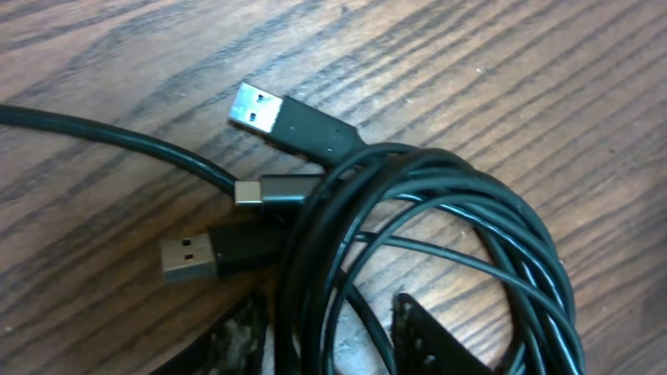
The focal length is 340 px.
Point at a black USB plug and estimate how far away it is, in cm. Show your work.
Pixel: (311, 134)
Edges: (236, 99), (352, 154)
Apparent size = sqrt((352 - 236)**2 + (154 - 99)**2) = 128 px
True size ~ 3.9 cm
Depth = focal length * true size / apparent size = 340 * 3.9 / 128 = 10.4 cm
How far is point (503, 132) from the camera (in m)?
0.126
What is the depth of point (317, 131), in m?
0.104
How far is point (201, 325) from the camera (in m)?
0.103
